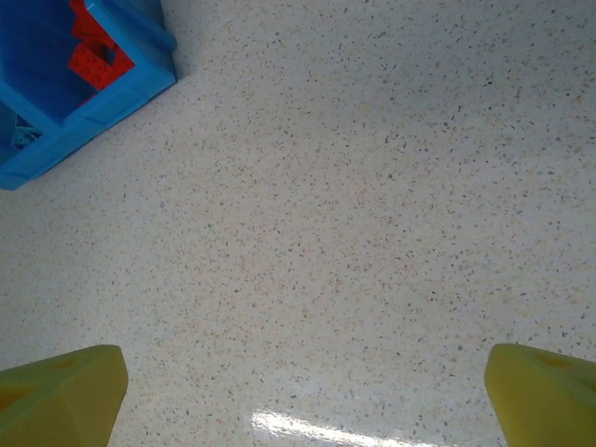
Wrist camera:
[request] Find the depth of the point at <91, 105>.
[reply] Approximately 15.5 inches.
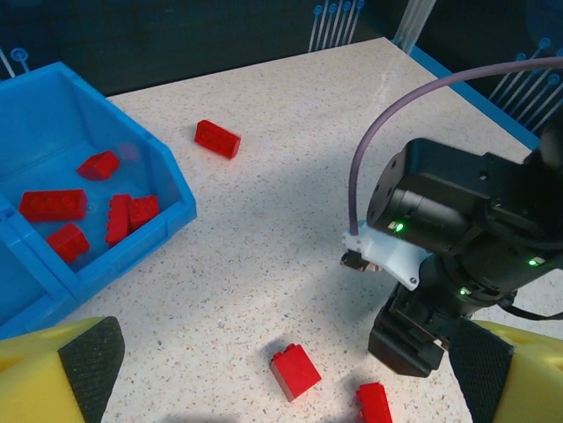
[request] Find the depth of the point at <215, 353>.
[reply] Approximately 13.8 inches.
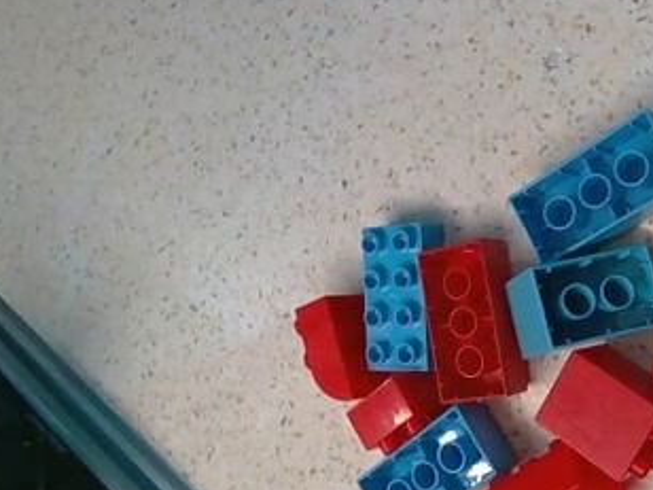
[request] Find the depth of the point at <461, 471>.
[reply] Approximately 13.6 inches.
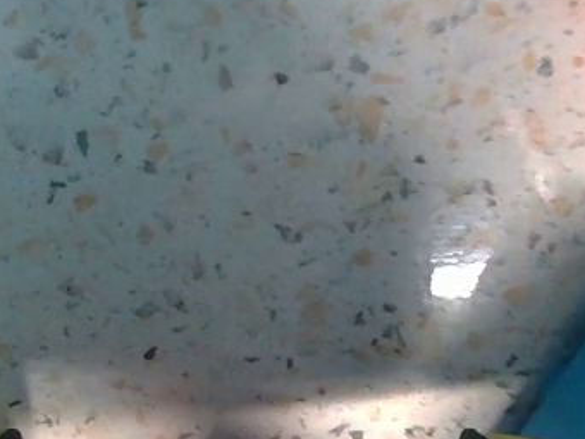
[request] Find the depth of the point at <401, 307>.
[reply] Approximately 3.9 inches.
